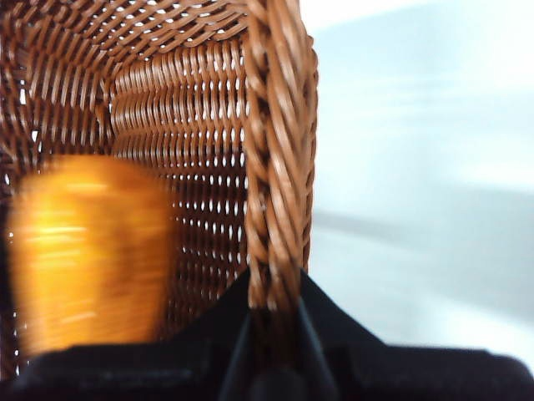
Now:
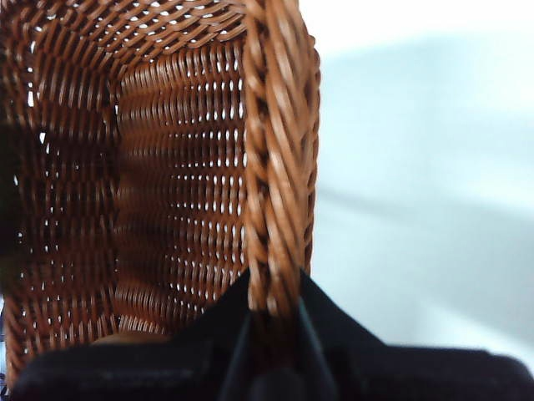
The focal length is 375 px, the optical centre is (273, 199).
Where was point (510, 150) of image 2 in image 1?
[396, 152]
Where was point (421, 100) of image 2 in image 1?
[324, 116]
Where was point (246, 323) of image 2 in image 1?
on the gripper
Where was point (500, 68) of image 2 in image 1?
[382, 79]
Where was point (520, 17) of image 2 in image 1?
[395, 32]
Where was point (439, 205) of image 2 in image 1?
[345, 209]
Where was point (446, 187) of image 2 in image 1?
[350, 191]
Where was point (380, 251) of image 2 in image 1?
hidden
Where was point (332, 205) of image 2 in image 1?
hidden
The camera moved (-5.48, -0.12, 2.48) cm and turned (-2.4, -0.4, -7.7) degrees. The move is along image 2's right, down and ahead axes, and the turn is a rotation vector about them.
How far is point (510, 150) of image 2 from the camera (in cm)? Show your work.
Same point in image 1: (396, 152)
Lens distortion: small
Without the rotation = (396, 152) rotated by (2.4, 0.4, 7.7) degrees = (406, 153)
Shift in x = 406 − 510 = -104 px
Pixels from centre = 406 − 273 = 133 px
Depth = (focal length × move right − pixels from centre × move ahead) / shift = (375 × (-5.48) − 133 × 2.48) / (-104) = (-2055 − 329.84) / (-104) = -2384.84 / (-104) = 22.9 cm
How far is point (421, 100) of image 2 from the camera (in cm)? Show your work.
Same point in image 1: (324, 116)
Lens distortion: small
Without the rotation = (324, 116) rotated by (2.4, 0.4, 7.7) degrees = (339, 107)
Shift in x = 339 − 421 = -82 px
Pixels from centre = 339 − 273 = 66 px
Depth = (focal length × move right − pixels from centre × move ahead) / shift = (375 × (-5.48) − 66 × 2.48) / (-82) = (-2055 − 163.68) / (-82) = -2218.68 / (-82) = 27.1 cm
